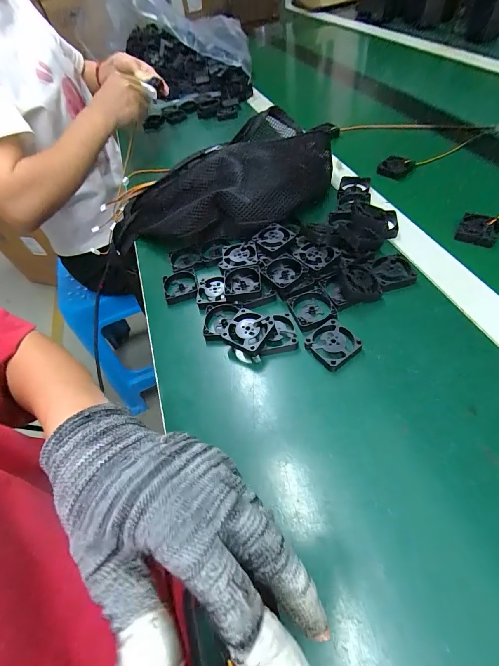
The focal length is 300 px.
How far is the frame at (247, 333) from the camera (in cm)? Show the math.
Edges: (228, 323), (265, 340)
Physical size ~ 3.9 cm
Size in the image = sqrt((265 - 228)**2 + (340 - 323)**2) = 41 px
Distance = focal length * physical size / size in the image = 300 * 3.9 / 41 = 28.5 cm
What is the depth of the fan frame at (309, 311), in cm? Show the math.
Edges: (293, 318), (330, 300)
Physical size ~ 4.2 cm
Size in the image = sqrt((330 - 293)**2 + (318 - 300)**2) = 41 px
Distance = focal length * physical size / size in the image = 300 * 4.2 / 41 = 30.7 cm
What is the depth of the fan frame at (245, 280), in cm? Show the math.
Edges: (224, 281), (261, 281)
Physical size ~ 4.0 cm
Size in the image = 261 - 224 = 37 px
Distance = focal length * physical size / size in the image = 300 * 4.0 / 37 = 32.4 cm
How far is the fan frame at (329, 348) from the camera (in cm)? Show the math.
Edges: (316, 328), (348, 360)
Physical size ~ 4.3 cm
Size in the image = sqrt((348 - 316)**2 + (360 - 328)**2) = 45 px
Distance = focal length * physical size / size in the image = 300 * 4.3 / 45 = 28.7 cm
